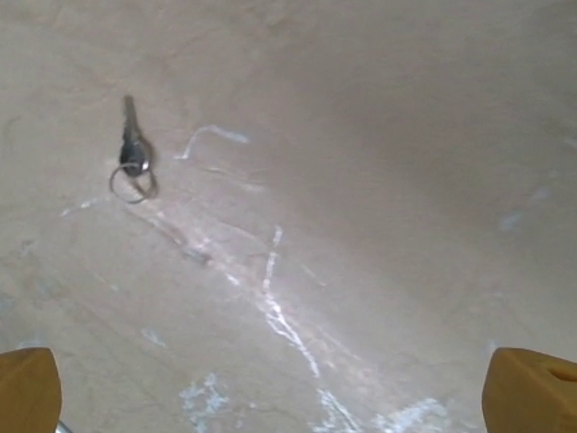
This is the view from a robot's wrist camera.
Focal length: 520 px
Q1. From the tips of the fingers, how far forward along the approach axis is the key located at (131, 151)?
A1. 0.115 meters

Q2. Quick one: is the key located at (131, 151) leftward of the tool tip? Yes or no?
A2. Yes

